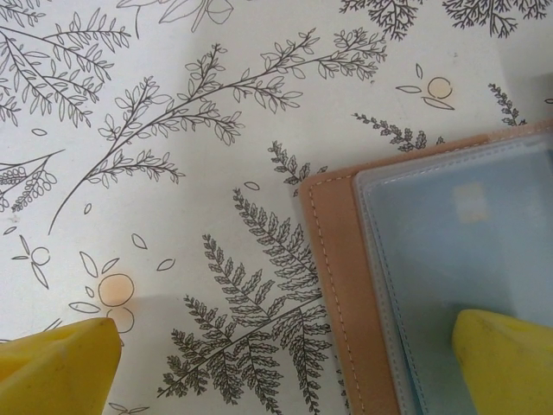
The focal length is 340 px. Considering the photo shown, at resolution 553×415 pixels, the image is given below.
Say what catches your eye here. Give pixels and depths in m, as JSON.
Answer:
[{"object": "card holder", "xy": [332, 286], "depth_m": 0.105}, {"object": "bluish card", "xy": [471, 259], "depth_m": 0.096}, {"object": "desk", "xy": [215, 86], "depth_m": 0.115}, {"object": "sleeve", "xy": [415, 225], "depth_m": 0.097}]

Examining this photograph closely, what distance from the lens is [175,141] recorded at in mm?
115

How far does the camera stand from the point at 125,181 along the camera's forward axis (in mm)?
116

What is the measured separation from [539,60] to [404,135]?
0.157 ft

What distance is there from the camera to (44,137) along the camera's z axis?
0.119m

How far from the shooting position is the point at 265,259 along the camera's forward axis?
10.9cm

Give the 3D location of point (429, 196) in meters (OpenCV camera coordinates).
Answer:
(0.044, -0.003, 0.097)

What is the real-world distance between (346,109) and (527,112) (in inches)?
2.22

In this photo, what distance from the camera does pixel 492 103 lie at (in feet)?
0.346

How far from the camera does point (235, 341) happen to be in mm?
109

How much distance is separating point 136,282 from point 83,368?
0.118 ft

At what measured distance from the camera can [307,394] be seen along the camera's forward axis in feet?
0.346

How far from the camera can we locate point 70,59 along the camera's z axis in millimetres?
120

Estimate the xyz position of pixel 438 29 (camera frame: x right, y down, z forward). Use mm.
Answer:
(52, -58, 109)
